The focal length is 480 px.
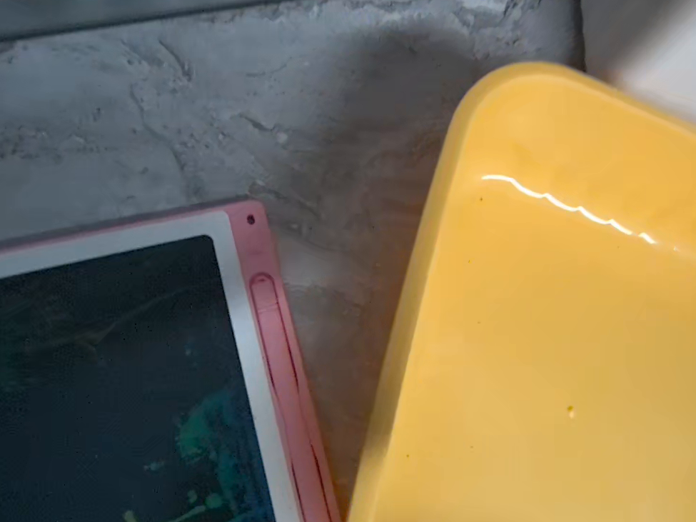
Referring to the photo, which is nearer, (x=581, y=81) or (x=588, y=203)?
(x=581, y=81)

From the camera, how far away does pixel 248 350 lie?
0.701 feet

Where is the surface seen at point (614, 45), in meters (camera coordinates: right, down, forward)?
(0.150, -0.114, 0.246)

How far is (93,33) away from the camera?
0.223 metres

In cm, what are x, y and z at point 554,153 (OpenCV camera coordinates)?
(10.2, -5.0, 22.2)

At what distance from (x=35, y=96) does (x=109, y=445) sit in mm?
134

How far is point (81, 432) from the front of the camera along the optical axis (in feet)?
0.665

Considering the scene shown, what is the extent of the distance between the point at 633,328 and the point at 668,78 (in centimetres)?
12.9

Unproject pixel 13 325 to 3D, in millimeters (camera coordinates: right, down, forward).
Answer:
(-123, 23, 207)

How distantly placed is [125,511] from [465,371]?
145 millimetres

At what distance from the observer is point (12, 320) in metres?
0.208

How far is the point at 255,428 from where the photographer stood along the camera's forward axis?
0.208m

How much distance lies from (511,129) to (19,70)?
0.208 m

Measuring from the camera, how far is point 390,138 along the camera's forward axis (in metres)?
0.231

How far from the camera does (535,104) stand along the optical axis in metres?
0.205

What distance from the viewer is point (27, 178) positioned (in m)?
0.213

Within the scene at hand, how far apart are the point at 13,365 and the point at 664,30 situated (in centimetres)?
31.5

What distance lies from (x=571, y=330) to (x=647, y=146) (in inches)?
3.61

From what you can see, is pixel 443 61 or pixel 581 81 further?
pixel 443 61

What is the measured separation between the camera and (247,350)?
0.213 m
